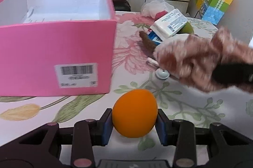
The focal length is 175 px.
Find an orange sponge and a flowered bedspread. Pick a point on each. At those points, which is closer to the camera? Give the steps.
Orange sponge: at (134, 112), depth ≈ 13.0 cm
Flowered bedspread: at (189, 110), depth ≈ 23.4 cm
Depths: 13.0 < 23.4
Closer: orange sponge
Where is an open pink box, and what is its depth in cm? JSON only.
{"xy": [37, 54], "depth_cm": 16.9}
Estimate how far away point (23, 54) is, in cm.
16.5
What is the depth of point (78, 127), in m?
0.09
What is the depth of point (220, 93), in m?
0.27
